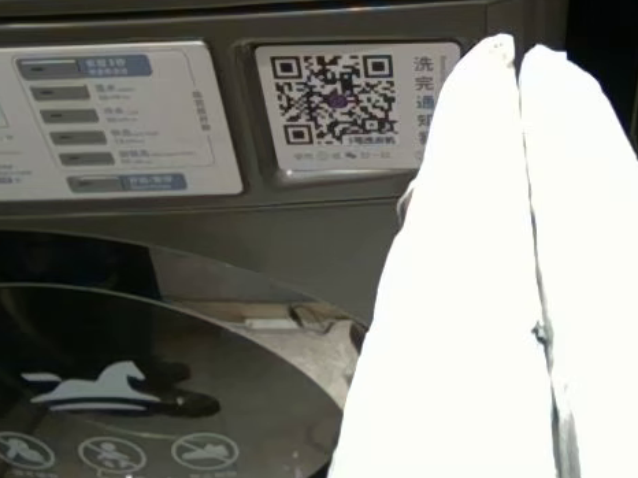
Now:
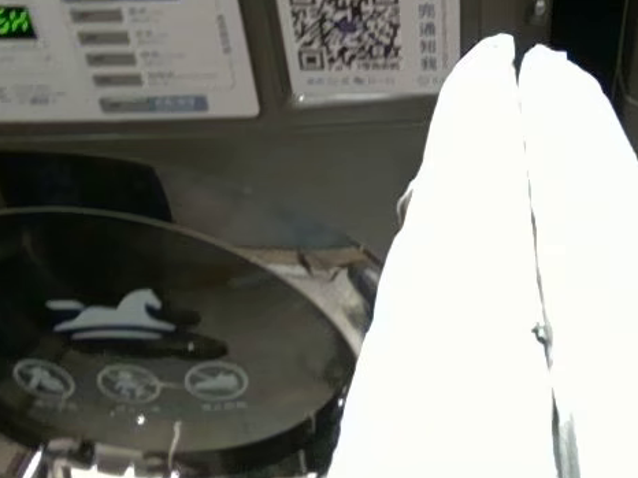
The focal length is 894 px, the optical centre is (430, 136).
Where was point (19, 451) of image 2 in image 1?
out of view
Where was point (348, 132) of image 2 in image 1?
[340, 207]
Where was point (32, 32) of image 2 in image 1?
out of view
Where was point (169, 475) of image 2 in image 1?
out of view
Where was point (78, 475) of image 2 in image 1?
out of view
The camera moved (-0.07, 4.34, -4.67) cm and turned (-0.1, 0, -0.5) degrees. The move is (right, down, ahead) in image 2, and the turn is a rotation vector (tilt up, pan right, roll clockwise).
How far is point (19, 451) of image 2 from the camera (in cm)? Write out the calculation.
In image 1: out of view, so can't triangulate
Depth by eye ≈ 88.5 cm
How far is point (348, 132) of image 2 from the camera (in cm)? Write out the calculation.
In image 1: (340, 207)
Lens distortion: small
Corrected for the turn = (340, 207) rotated by (0.1, 0, 0.5) degrees = (339, 205)
Parallax in y = 205 - 132 = 73 px
Pixels from centre = 205 - 136 = 69 px
Depth = (focal length × move down - pixels from centre × move ahead) / parallax = (894 × 4.34 - 69 × (-4.67)) / 73 = (3879.96 - (-322.23)) / 73 = 4202.19 / 73 = 57.6 cm
